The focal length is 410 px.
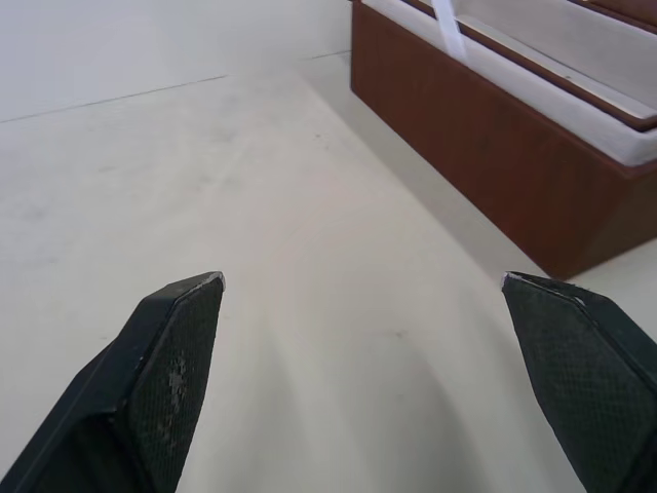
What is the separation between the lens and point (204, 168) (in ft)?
0.671

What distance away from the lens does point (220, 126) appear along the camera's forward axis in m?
0.231

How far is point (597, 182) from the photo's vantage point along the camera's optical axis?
0.129 metres

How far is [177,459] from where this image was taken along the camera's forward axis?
0.231 ft

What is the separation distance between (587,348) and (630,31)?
0.163 m

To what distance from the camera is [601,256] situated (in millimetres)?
152

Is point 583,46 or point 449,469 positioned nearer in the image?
point 449,469

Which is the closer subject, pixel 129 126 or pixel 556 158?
pixel 556 158

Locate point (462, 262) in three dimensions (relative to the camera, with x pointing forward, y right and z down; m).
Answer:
(0.160, 0.052, 0.007)

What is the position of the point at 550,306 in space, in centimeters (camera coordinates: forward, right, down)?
(7.9, 4.4, 1.2)

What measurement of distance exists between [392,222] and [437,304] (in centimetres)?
4.5

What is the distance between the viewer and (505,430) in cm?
11.5

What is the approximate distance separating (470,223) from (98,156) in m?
0.193

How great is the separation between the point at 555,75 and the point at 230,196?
139 millimetres

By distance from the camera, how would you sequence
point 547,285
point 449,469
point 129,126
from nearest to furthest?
point 547,285
point 449,469
point 129,126

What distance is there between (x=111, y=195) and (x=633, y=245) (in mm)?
230

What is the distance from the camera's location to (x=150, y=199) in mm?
189

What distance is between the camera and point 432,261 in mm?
161

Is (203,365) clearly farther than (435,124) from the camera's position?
No

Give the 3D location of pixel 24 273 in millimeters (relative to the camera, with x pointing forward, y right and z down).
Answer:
(160, -123, 11)

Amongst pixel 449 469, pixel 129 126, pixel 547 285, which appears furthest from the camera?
pixel 129 126

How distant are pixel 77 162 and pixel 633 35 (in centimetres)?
26.5

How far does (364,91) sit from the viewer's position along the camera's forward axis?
240 millimetres
